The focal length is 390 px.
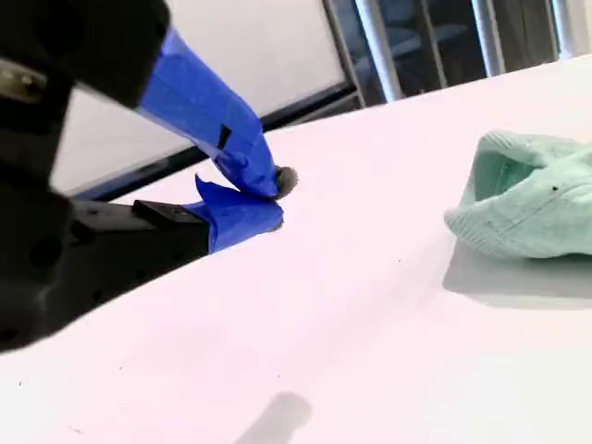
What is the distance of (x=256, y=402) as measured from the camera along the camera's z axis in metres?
0.135

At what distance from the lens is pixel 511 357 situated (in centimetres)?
11.3

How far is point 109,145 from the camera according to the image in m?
0.761

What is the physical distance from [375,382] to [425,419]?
21 mm

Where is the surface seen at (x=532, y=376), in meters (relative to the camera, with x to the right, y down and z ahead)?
(0.056, 0.046, 0.106)

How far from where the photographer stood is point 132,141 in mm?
779

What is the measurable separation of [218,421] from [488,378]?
0.285 ft

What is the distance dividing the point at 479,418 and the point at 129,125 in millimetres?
819

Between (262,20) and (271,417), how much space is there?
0.960 m

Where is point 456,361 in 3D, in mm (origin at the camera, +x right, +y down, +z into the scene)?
(41, 48, 119)

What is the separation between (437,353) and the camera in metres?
0.125

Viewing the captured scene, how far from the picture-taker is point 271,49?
3.053ft

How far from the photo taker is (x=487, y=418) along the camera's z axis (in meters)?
0.099

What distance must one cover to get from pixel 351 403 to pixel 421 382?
2.2 cm

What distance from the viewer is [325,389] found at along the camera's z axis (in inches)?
5.06

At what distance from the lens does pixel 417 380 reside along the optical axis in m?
0.118

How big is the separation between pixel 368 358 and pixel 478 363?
0.114 ft

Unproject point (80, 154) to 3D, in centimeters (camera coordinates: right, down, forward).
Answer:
(-43.1, -11.9, 74.0)
